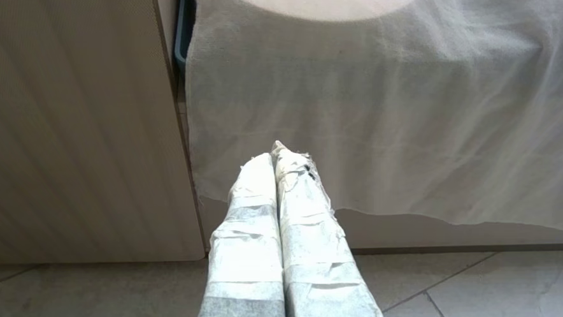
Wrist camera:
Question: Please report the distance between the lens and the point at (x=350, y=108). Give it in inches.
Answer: approx. 16 in

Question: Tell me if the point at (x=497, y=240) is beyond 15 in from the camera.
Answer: yes

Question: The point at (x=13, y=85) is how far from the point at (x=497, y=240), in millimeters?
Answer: approx. 712 mm

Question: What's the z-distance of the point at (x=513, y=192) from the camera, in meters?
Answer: approx. 0.53 m

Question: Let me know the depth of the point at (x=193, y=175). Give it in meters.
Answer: approx. 0.47 m

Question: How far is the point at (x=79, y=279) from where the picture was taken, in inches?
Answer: approx. 26 in

